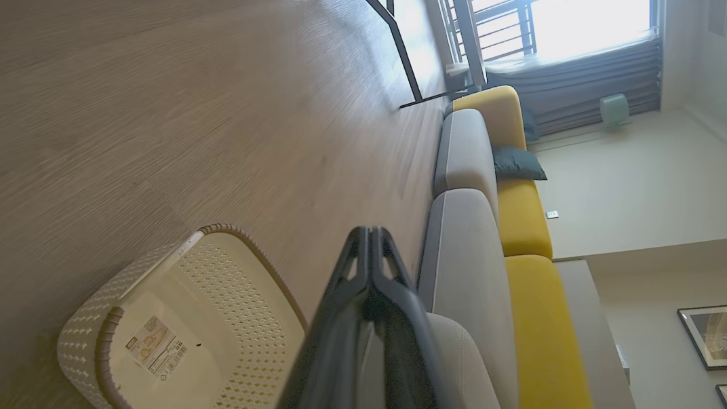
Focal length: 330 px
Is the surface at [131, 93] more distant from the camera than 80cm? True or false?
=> False.
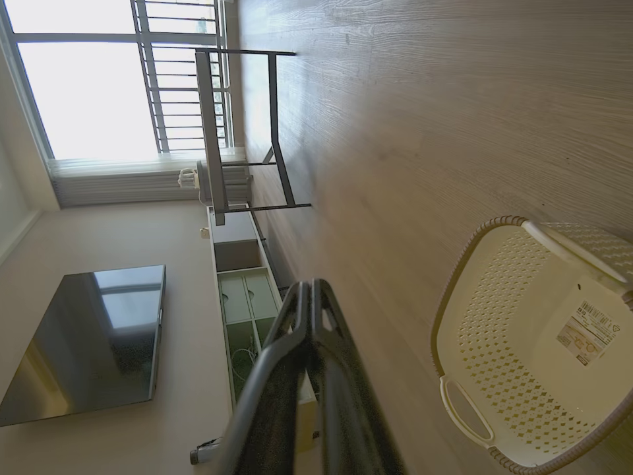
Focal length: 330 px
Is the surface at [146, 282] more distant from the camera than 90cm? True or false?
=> True.
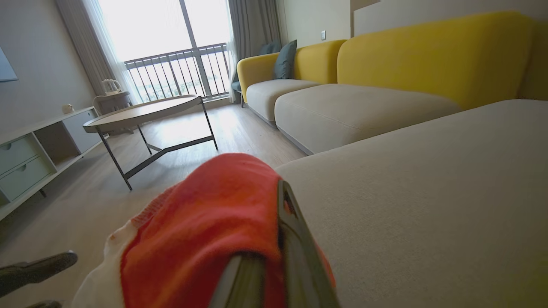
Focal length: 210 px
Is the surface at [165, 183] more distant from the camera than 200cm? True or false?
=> False.
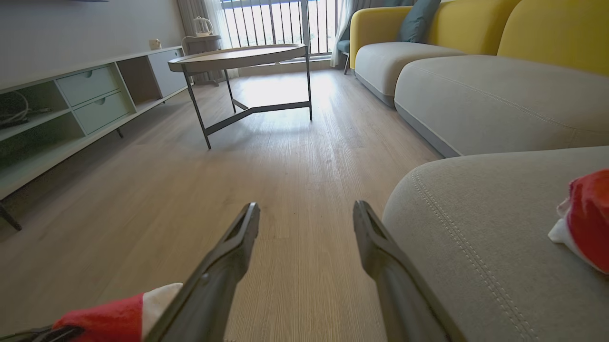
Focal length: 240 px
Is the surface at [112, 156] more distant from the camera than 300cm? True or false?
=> False.
